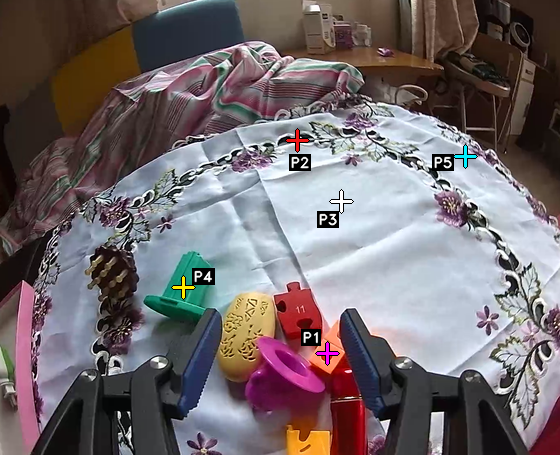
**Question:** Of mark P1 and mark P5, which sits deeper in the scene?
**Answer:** My answer is mark P5.

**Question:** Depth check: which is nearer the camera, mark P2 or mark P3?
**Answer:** Mark P3 is closest.

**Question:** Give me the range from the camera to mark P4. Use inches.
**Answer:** 7.9 inches or so.

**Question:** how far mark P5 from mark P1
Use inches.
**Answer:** My estimate is 14.8 inches.

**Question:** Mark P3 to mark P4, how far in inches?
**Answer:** 7.6 inches or so.

